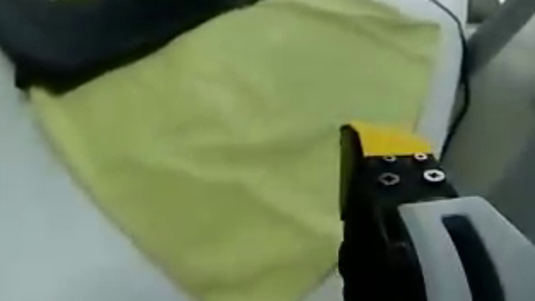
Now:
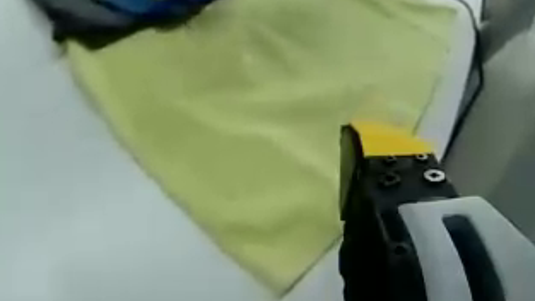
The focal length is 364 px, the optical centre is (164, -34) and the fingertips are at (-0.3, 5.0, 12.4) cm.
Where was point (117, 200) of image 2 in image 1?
[89, 254]
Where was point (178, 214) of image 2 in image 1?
[152, 270]
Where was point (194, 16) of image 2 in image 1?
[164, 51]
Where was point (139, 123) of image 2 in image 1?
[107, 173]
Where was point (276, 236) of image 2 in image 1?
[252, 287]
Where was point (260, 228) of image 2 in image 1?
[236, 281]
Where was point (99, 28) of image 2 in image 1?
[65, 70]
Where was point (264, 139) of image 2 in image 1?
[238, 184]
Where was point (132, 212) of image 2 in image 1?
[104, 267]
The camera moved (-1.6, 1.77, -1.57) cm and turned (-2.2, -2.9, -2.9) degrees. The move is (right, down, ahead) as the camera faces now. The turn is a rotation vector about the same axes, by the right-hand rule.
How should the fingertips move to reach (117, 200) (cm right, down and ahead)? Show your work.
In image 1: (89, 254)
Lens distortion: too large to triangulate
Depth by eye ≈ 17.7 cm
Right of the camera ≈ -2.7 cm
Down from the camera ≈ 13.5 cm
From the fingertips = (right, down, depth) − fingertips = (-2.7, 13.5, 17.7) − (-0.3, 5.0, 12.4) = (-2.4, 8.5, 5.3) cm
Between the fingers? no
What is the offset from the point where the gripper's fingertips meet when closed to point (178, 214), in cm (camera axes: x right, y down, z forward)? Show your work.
In image 1: (152, 270)
Lens distortion: too large to triangulate
Depth by eye ≈ 17.0 cm
Right of the camera ≈ 0.8 cm
Down from the camera ≈ 13.9 cm
From the fingertips = (right, down, depth) − fingertips = (0.8, 13.9, 17.0) − (-0.3, 5.0, 12.4) = (1.1, 8.9, 4.6) cm
Between the fingers? no
